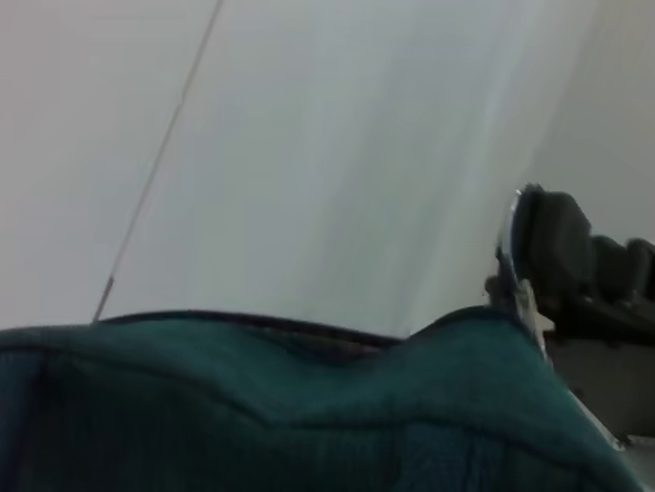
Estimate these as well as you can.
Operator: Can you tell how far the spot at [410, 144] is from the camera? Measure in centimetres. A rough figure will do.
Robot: About 100 cm.
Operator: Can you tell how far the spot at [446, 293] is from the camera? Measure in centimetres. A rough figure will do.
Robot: About 134 cm.
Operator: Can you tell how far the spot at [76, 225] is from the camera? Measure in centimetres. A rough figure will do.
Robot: About 57 cm.
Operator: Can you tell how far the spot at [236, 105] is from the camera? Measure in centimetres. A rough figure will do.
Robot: About 68 cm.
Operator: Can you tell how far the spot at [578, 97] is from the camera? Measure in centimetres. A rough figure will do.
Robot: About 143 cm.
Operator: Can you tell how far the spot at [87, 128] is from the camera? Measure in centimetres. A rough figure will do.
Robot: About 55 cm.
